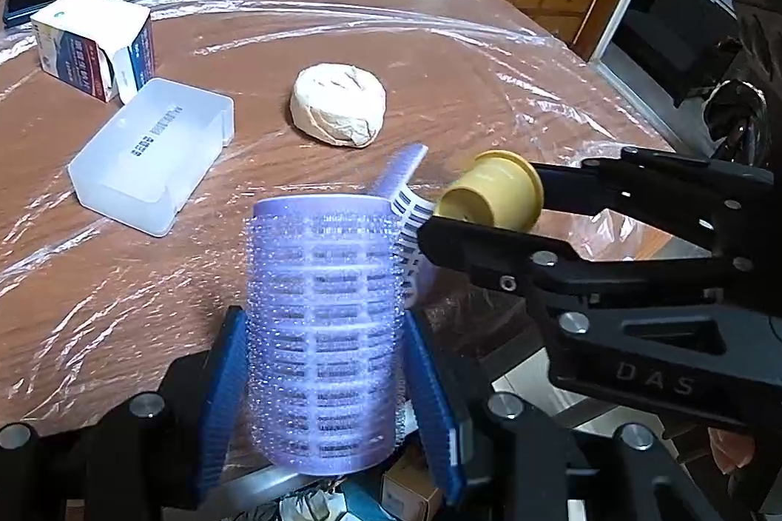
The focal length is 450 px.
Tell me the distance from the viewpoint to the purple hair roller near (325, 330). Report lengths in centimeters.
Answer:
10.0 cm
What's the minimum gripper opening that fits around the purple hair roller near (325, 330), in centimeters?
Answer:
3.7 cm
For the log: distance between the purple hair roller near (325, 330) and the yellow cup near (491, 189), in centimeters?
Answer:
8.0 cm
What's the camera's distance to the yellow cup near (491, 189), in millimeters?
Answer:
146 mm
